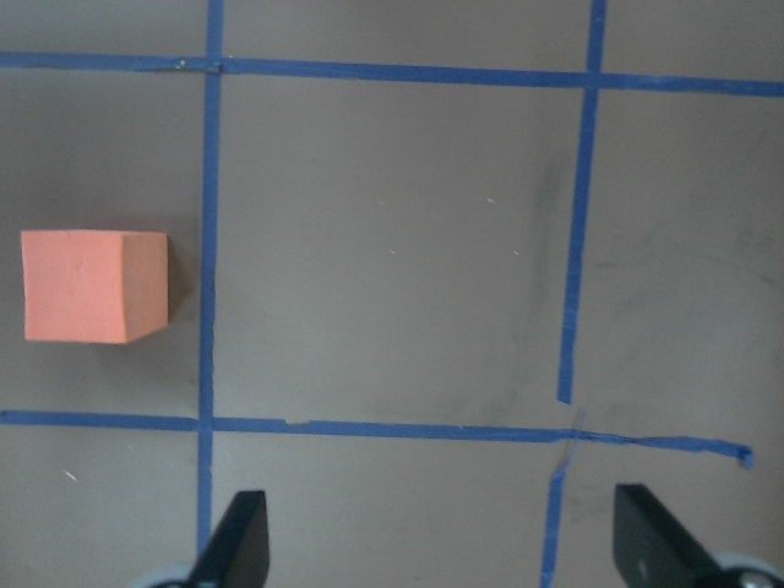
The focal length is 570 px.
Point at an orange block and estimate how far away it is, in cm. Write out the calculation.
Position in the image: (96, 284)
Endpoints: (94, 230), (94, 342)
Size in pixels = 342 - 230 = 112 px
Real size ~ 6.3 cm
Depth = focal length * real size / size in pixels = 570 * 6.3 / 112 = 32.1 cm
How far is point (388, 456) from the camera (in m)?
0.40
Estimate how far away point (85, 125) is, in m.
0.37
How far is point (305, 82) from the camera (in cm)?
36.3
